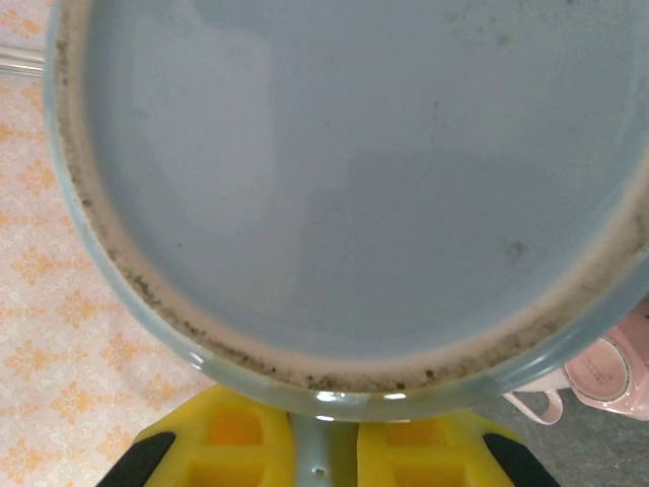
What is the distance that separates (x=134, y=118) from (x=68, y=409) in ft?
2.277

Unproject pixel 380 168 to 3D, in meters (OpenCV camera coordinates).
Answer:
(0.008, -0.011, 0.062)

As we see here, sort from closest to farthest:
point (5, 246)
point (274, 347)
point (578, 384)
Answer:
point (274, 347) < point (578, 384) < point (5, 246)

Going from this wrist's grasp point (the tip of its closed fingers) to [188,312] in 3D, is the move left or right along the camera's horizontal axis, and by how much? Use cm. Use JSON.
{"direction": "left", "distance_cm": 2.2}

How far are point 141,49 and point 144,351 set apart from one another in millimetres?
674

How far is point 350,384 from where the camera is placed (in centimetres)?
5.8

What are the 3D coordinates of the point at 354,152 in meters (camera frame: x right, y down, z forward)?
(0.004, -0.014, 0.063)

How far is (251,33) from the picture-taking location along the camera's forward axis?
66 mm

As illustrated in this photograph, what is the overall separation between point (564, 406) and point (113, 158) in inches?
19.01

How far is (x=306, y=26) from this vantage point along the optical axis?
65mm

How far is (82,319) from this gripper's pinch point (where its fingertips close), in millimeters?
660

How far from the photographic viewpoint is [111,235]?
0.062 m

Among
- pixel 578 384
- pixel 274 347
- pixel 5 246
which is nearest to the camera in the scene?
pixel 274 347

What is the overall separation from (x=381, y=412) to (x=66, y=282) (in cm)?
70.4

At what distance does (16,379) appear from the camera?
576 millimetres

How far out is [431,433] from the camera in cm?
6.4

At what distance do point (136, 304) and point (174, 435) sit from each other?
2.2cm

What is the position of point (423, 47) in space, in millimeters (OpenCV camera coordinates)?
(15, -31, 62)

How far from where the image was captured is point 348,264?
0.061 metres

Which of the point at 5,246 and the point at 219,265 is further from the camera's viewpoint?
the point at 5,246

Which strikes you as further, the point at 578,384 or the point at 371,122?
the point at 578,384

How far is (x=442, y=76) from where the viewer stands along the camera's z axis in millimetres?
62

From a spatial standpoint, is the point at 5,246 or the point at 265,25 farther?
the point at 5,246

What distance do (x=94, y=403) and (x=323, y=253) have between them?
2.292 feet

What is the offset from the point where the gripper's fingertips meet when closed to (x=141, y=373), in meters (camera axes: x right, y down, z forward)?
(-0.304, 0.181, 0.545)

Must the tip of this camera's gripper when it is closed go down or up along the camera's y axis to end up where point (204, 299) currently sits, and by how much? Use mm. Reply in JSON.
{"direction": "up", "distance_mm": 26}

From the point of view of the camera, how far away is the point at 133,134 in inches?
2.60
